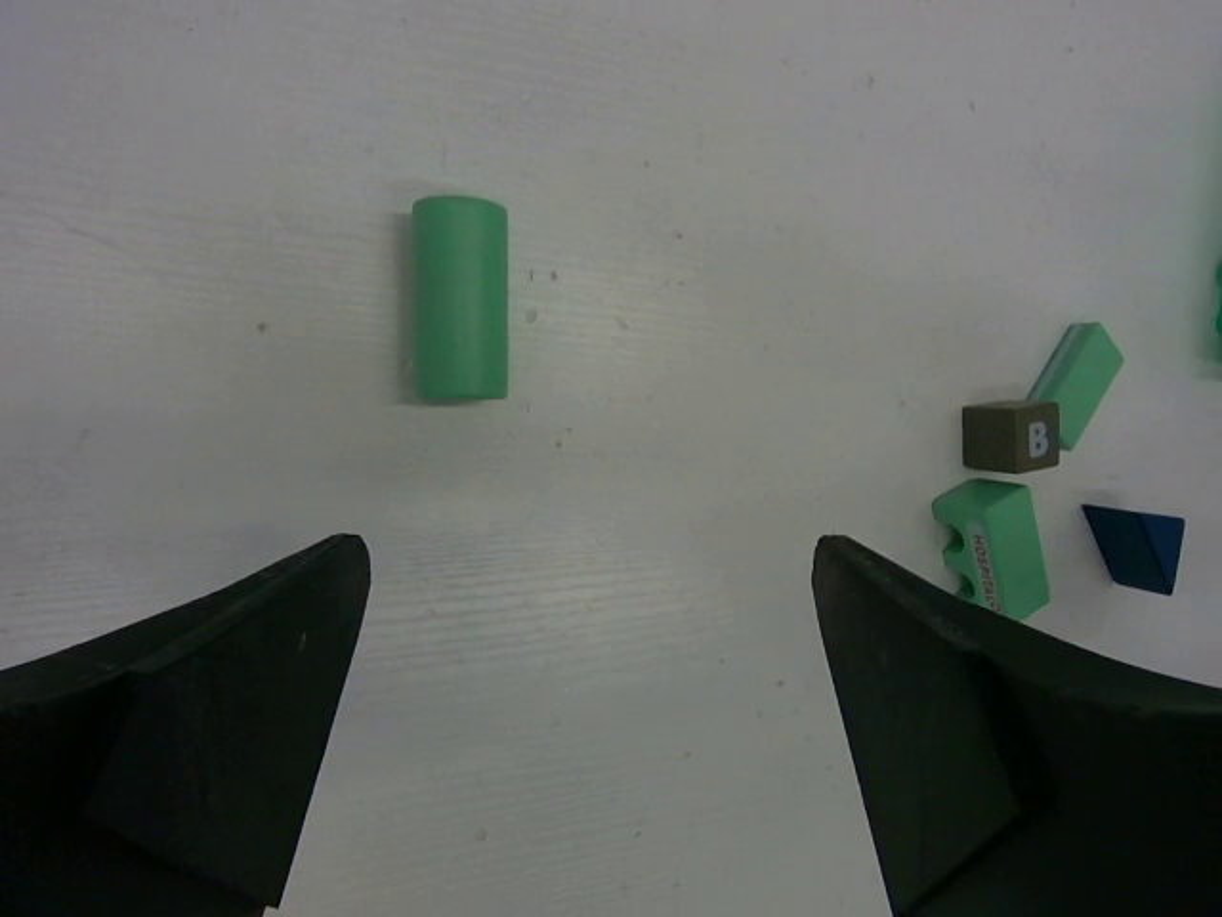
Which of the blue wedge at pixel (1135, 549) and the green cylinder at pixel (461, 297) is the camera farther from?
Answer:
The blue wedge.
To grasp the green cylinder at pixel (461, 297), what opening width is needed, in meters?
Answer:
0.028 meters.
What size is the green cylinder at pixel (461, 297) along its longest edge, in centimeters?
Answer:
5.9 centimeters.
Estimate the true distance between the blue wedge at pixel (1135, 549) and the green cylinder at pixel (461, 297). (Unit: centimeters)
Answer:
36.1 centimeters.
